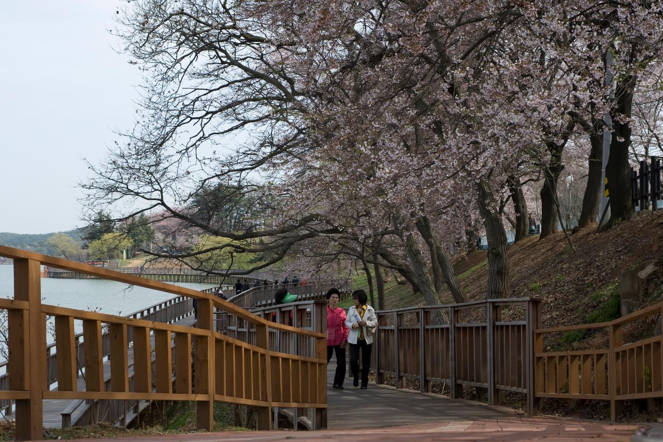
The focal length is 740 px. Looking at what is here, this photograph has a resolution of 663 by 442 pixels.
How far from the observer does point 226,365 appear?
588 cm

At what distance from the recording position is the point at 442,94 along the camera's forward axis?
14930 mm

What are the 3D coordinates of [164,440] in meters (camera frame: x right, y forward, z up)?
(-0.93, 4.18, -1.23)

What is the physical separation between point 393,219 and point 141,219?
6.37 m

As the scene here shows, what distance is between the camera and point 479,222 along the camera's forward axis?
94.0 feet

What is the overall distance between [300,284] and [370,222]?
32.9 m

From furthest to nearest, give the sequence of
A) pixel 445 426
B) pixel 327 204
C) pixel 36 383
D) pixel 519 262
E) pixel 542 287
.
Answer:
1. pixel 519 262
2. pixel 327 204
3. pixel 542 287
4. pixel 445 426
5. pixel 36 383

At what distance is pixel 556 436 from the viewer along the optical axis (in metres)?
4.11

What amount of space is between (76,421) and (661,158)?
12.8m

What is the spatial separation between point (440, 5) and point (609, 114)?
18.9 ft

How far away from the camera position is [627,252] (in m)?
14.5

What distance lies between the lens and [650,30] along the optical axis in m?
10.6

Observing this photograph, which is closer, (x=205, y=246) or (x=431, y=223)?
(x=205, y=246)

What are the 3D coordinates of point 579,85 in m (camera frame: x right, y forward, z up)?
(3.49, 10.45, 1.91)

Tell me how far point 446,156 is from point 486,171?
0.72m

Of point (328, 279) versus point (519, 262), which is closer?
point (519, 262)

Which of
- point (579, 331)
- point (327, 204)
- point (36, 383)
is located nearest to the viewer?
point (36, 383)

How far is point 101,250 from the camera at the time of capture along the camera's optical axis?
18797mm

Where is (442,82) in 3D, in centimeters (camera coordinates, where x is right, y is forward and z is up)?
(213, 1430, 266)

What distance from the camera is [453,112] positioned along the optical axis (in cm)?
1447

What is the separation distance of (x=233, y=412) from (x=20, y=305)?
7105 mm

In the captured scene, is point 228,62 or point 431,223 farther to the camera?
point 431,223

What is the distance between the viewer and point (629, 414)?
7246 mm
